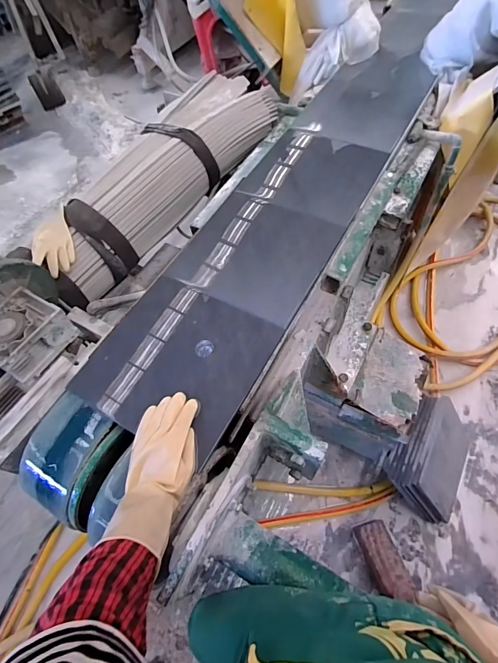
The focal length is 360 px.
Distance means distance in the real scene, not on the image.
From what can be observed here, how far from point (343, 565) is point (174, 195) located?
1257mm

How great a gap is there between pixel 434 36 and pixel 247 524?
149.5cm

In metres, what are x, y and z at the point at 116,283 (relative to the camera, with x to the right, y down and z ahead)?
(-0.390, -0.142, 1.048)

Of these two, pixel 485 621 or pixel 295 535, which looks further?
pixel 295 535

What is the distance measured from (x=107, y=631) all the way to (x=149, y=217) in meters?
0.97

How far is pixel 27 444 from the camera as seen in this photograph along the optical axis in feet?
2.10

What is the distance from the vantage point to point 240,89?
45.30 inches

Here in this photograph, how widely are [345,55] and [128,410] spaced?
1.31 metres

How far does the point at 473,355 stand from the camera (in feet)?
4.76

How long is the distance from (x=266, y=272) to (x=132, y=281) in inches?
21.42

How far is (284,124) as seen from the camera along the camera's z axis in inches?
45.55

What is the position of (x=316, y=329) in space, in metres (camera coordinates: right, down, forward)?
(0.166, -0.004, 0.874)

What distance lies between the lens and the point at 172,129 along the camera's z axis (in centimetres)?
108.5

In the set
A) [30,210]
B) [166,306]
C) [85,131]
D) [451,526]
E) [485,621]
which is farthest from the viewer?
[85,131]

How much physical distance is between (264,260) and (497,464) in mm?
1158

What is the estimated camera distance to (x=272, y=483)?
4.106ft

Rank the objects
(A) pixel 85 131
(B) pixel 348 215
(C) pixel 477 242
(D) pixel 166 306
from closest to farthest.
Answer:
(D) pixel 166 306
(B) pixel 348 215
(C) pixel 477 242
(A) pixel 85 131

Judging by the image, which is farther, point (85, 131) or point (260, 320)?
point (85, 131)

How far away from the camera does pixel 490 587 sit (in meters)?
1.08

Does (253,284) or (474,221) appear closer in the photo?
(253,284)

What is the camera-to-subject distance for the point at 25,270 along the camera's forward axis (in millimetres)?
735

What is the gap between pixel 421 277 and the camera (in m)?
1.65

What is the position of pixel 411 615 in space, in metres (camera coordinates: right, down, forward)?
(0.175, 0.307, 0.384)
